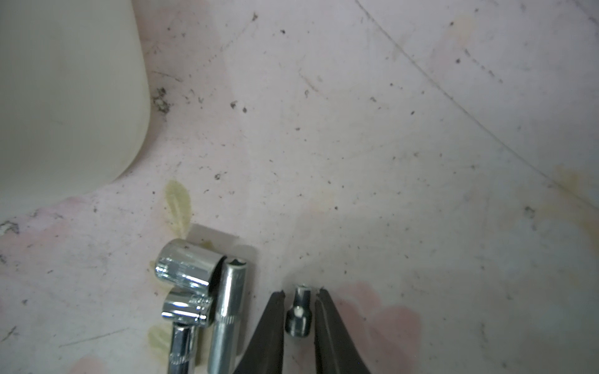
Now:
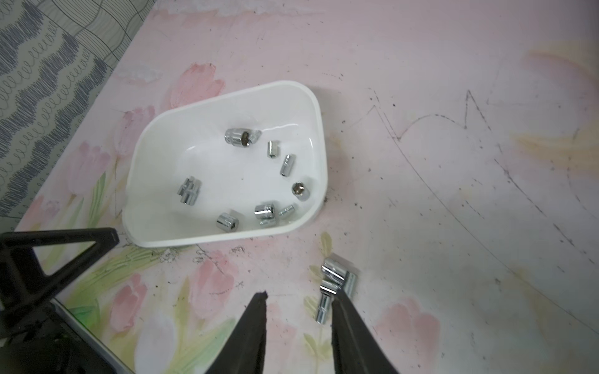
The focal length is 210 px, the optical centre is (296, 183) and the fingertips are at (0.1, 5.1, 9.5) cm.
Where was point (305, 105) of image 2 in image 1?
out of view
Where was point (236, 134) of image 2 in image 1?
out of view
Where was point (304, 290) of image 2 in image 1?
[146, 316]
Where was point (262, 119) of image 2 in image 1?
out of view
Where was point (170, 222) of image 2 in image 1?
out of view
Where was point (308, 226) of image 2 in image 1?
[135, 177]
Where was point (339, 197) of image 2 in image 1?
[195, 95]
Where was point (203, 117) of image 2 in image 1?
out of view
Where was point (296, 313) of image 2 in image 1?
[137, 365]
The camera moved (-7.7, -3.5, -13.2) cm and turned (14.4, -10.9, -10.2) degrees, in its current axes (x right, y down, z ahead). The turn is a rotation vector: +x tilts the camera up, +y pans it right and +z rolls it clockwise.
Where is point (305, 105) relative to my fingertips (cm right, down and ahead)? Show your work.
Same point in image 1: out of view, so can't triangulate
Depth by eye ≈ 25.1 cm
Right of the camera ≈ 1.0 cm
Down from the camera ≈ -8.7 cm
From the fingertips = (right, down, depth) − fingertips = (1.0, -8.7, 25.1) − (0.1, 5.1, 9.5) = (0.9, -13.8, 15.6) cm
Would closing now pinch that exact spot? no
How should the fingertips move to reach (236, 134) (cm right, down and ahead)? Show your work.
Same point in image 1: out of view, so can't triangulate
Depth by eye ≈ 29.2 cm
Right of the camera ≈ -8.3 cm
Down from the camera ≈ -6.4 cm
From the fingertips = (right, down, depth) − fingertips = (-8.3, -6.4, 29.2) − (0.1, 5.1, 9.5) = (-8.4, -11.5, 19.7) cm
Would closing now pinch that exact spot? no
